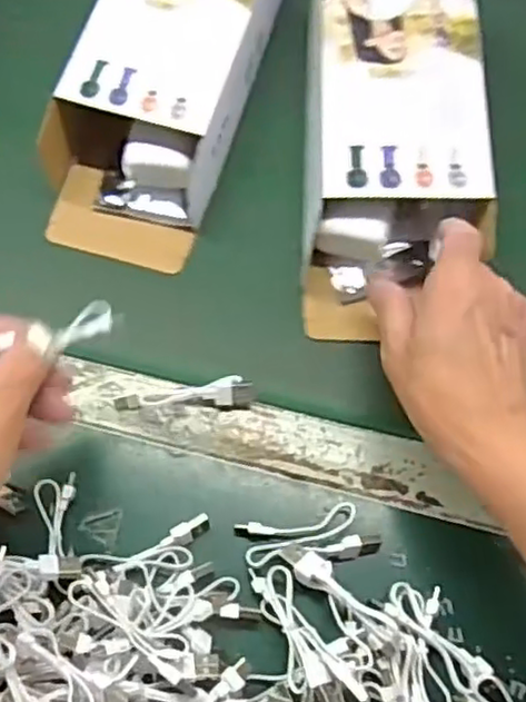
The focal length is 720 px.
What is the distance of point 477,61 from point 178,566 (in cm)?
35.5

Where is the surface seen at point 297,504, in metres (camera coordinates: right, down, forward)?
(0.018, 0.087, 0.393)

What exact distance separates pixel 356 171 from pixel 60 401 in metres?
0.224

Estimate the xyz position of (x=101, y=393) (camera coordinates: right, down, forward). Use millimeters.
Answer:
(-98, 27, 429)

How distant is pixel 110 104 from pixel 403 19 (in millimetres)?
190

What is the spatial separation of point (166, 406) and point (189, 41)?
23.0 cm

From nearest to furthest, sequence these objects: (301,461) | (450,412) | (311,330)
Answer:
1. (450,412)
2. (301,461)
3. (311,330)

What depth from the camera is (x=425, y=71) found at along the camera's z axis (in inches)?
19.17

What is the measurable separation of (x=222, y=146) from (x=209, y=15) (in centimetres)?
7.9

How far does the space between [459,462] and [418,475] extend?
7.0cm

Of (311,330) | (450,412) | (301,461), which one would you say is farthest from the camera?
(311,330)

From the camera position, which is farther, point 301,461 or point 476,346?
point 301,461

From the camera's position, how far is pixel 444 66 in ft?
1.603

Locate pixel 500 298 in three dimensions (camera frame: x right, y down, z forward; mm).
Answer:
(115, -22, 377)

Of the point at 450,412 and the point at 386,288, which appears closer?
the point at 450,412

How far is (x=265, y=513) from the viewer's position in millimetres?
388

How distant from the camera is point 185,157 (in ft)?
1.542

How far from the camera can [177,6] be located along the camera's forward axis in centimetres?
49.8

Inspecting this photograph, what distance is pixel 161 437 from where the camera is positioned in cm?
41.9

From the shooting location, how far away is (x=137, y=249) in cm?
48.0

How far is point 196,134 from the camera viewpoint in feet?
1.509

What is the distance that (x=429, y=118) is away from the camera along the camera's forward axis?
0.471 m

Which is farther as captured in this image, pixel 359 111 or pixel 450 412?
pixel 359 111
